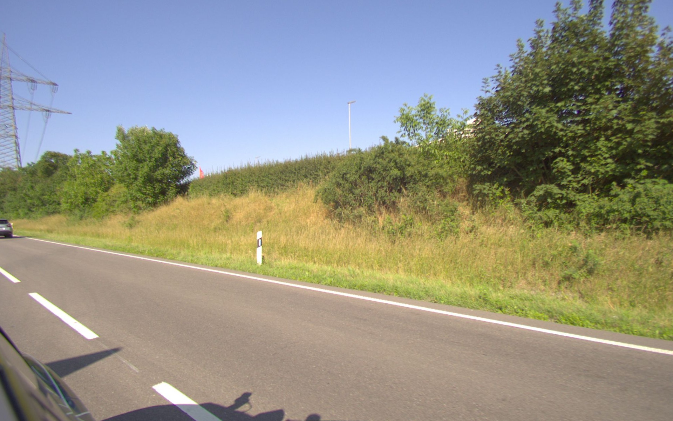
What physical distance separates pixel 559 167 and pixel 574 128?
1.05 m

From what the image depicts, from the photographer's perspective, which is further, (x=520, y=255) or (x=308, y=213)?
(x=308, y=213)

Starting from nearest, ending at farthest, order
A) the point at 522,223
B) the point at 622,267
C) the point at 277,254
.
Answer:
the point at 622,267 → the point at 522,223 → the point at 277,254

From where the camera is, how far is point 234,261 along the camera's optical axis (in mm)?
11259

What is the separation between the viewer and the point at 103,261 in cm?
1176

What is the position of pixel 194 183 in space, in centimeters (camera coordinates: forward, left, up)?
(2818, 1101, 202)

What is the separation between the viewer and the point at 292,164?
815 inches

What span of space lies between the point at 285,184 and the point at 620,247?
1603cm

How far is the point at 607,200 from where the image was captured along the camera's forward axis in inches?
304

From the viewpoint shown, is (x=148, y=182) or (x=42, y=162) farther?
(x=42, y=162)

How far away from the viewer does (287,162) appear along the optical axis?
2185cm

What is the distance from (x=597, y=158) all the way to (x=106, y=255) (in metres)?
16.5

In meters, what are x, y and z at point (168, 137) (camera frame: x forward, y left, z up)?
(27.75, 12.94, 5.55)

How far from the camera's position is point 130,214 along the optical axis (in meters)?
26.7

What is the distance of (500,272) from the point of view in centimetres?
789

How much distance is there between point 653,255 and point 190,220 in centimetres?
2021

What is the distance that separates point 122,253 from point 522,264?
47.8 ft

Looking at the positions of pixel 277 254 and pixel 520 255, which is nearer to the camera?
pixel 520 255

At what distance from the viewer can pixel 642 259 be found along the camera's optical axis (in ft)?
21.9

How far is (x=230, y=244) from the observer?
543 inches

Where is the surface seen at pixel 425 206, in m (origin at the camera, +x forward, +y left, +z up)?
(10.95, -2.96, 0.10)

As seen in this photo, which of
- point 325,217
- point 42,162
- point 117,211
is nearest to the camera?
point 325,217

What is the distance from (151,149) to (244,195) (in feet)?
32.7
